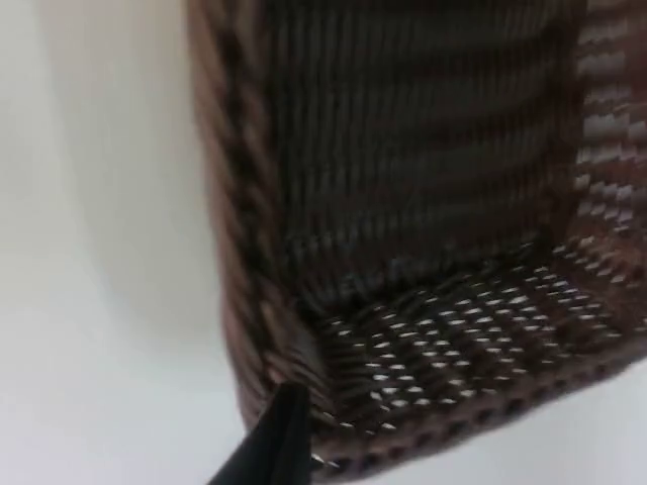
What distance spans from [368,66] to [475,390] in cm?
11.6

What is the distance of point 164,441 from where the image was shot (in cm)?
23.4

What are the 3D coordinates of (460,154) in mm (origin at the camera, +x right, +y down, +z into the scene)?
(52, -39, 244)

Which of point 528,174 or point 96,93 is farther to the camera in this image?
point 528,174

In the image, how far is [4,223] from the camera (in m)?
0.20

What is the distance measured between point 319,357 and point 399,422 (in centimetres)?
3.9

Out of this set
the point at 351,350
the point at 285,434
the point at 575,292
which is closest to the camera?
the point at 285,434

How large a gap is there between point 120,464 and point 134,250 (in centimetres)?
8.0

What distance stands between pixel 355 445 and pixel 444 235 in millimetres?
101

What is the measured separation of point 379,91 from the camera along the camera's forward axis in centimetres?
22.0

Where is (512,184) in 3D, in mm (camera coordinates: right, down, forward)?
(77, -29, 261)

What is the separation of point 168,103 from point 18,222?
0.06 m

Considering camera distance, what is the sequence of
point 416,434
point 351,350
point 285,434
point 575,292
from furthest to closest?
point 575,292, point 351,350, point 416,434, point 285,434

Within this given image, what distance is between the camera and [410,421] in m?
0.20

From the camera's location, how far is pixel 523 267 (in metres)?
0.27

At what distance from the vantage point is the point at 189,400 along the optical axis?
23.6 centimetres

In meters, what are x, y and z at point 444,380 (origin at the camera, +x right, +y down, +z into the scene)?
(0.040, 0.043, 0.211)

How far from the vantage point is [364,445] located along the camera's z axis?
188 mm

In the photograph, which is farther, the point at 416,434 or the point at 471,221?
the point at 471,221

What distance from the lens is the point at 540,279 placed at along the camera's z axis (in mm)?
263

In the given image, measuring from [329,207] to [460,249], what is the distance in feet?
0.22

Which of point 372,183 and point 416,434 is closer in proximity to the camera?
point 416,434

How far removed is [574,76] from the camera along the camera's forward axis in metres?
0.25
